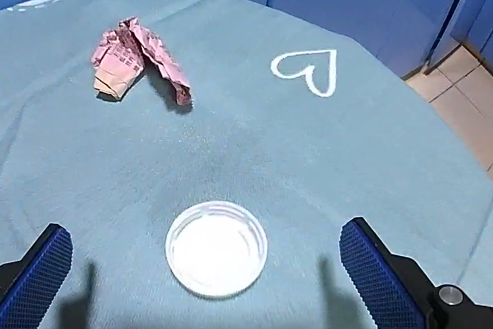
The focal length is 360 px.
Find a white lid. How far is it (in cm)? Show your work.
Location: (217, 244)
Edges: (170, 269), (262, 228)
Span in pixels = √((262 - 170)² + (269 - 228)²) = 101 px
True span ≈ 4.1 cm
Depth = focal length × true span / span in pixels = 360 × 4.1 / 101 = 14.6 cm
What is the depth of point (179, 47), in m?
0.226
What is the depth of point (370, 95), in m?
0.200
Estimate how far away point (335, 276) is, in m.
0.136
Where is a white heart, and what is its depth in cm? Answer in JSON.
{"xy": [306, 73], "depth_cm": 21.1}
